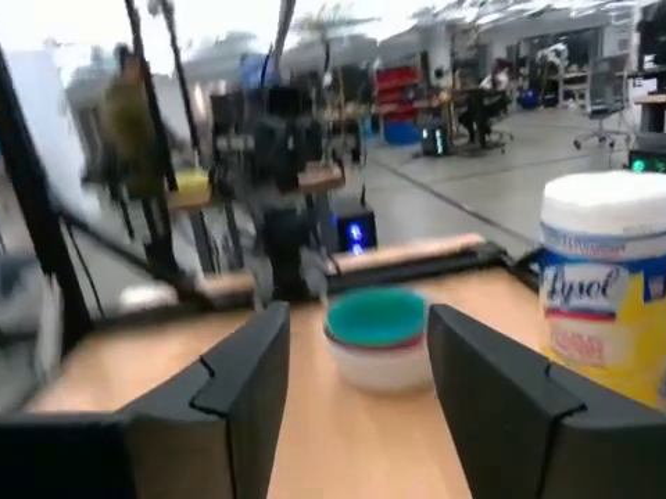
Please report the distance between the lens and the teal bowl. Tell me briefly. Roughly 55.7 cm from the viewpoint.
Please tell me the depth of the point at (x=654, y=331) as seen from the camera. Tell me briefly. Roughly 37.9 cm from the viewpoint.
